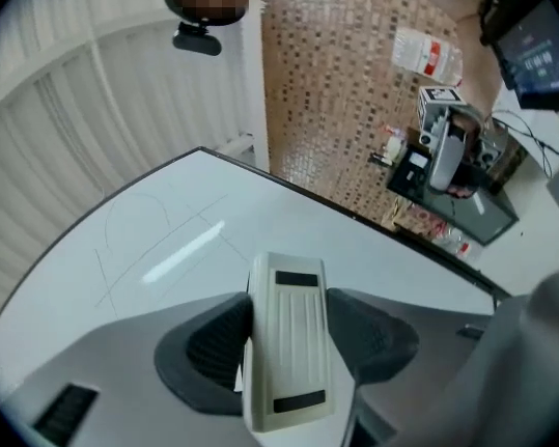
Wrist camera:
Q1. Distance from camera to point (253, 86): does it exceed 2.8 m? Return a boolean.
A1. False

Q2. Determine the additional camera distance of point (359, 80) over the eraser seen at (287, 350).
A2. 0.77 m.

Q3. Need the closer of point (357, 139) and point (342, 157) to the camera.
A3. Point (357, 139).

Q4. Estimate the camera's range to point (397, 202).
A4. 1.34 m.

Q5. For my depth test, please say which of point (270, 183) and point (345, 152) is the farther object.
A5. Point (345, 152).

